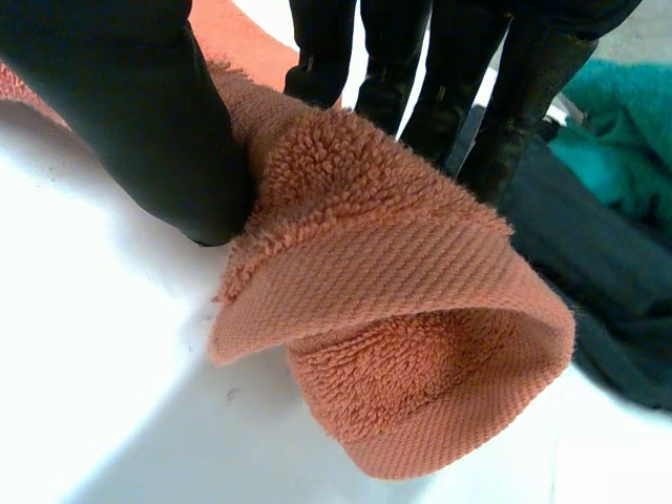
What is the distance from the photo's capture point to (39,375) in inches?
5.47

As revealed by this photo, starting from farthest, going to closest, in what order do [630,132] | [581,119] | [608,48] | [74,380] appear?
[608,48]
[581,119]
[630,132]
[74,380]

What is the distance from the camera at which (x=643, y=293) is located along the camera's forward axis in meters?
0.214

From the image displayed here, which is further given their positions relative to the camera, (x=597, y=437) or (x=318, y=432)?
(x=597, y=437)

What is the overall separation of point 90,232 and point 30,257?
2.4 centimetres

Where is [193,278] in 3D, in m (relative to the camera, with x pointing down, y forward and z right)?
(0.013, 0.181, -0.061)

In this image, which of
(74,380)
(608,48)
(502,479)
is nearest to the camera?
(74,380)

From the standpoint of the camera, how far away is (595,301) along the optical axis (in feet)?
0.744

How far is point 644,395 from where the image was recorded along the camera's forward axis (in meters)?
0.217

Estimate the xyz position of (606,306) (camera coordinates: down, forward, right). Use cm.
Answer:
(3.2, 22.5, 15.1)

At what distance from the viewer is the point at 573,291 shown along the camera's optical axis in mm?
231

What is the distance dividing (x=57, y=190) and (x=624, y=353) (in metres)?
0.293

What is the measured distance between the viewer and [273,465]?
146 mm

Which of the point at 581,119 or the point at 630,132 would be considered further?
the point at 581,119

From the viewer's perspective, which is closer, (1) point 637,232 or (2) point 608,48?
(1) point 637,232

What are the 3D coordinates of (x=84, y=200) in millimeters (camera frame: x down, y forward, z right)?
(-22, 188, -113)

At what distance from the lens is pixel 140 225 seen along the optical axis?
7.47 inches

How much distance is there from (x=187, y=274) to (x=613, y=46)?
0.596 metres

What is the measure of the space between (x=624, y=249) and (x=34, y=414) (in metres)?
0.270

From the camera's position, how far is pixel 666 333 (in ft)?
0.705

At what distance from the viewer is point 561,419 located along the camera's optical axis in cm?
20.2

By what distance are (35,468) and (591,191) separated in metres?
0.276
